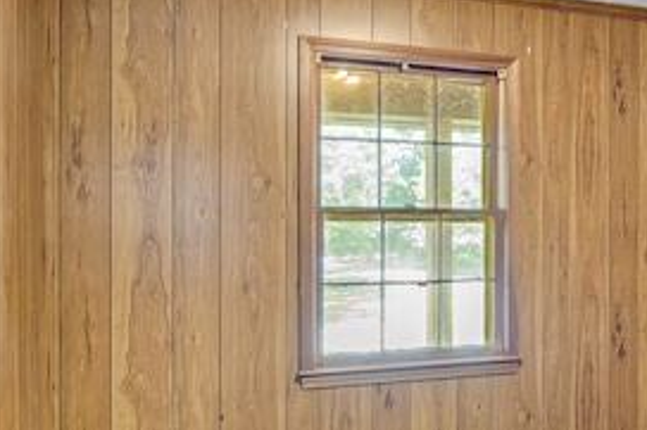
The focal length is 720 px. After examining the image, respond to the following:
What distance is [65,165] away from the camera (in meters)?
3.07

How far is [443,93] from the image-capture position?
3.47m

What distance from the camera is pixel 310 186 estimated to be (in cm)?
324

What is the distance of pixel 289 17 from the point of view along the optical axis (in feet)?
10.7

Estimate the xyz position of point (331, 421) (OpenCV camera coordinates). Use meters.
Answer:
(0.05, 0.93, 3.25)

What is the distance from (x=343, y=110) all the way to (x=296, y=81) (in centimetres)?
26

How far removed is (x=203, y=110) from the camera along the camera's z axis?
318 centimetres

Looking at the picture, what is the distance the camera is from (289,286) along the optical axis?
323cm

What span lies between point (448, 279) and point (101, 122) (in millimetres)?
1661

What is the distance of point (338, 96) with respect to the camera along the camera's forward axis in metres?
3.38

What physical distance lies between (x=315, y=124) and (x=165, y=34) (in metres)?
0.70

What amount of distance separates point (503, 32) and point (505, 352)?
158 centimetres

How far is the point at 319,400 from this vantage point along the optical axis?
3.24 m

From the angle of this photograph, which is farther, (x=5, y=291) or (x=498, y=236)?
(x=498, y=236)

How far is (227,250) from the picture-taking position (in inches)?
125

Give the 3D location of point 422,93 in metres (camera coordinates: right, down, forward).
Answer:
(0.49, -0.58, 3.45)

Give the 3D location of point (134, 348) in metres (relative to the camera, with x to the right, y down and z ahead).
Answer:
(-0.74, 0.54, 3.10)

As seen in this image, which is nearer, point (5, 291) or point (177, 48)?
point (5, 291)

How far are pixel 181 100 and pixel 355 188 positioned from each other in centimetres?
83

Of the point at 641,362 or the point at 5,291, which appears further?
the point at 641,362

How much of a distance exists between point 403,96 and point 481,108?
419mm
